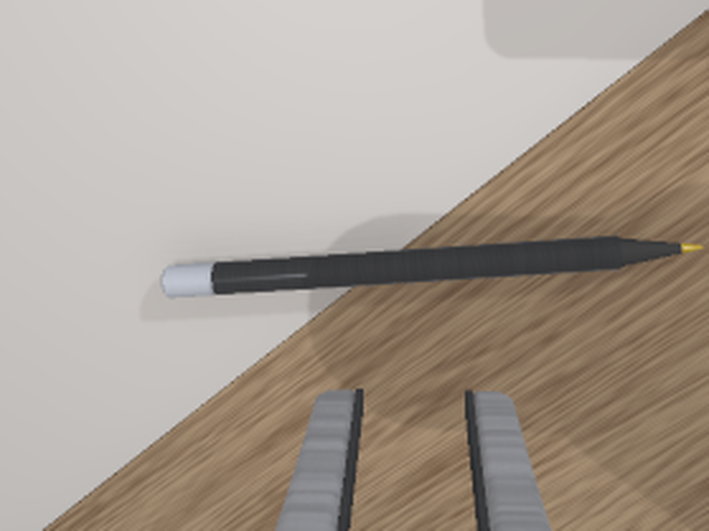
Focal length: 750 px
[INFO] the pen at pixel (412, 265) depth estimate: 0.198 m.
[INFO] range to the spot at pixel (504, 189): 0.195 m.
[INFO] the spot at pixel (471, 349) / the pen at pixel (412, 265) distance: 0.036 m.
